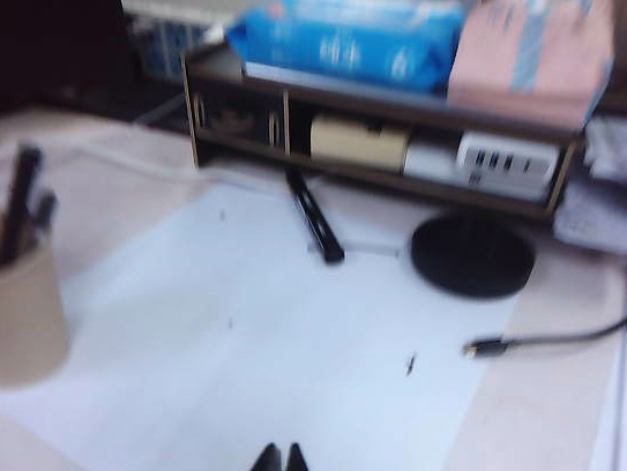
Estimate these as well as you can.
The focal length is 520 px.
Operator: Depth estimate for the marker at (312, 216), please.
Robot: 48.3 cm.
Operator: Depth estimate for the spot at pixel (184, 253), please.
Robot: 44.6 cm.
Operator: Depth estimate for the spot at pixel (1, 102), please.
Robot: 66.9 cm.
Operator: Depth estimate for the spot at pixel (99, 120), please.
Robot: 66.4 cm.
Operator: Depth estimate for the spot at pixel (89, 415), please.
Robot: 31.4 cm.
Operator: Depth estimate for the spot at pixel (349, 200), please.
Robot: 52.4 cm.
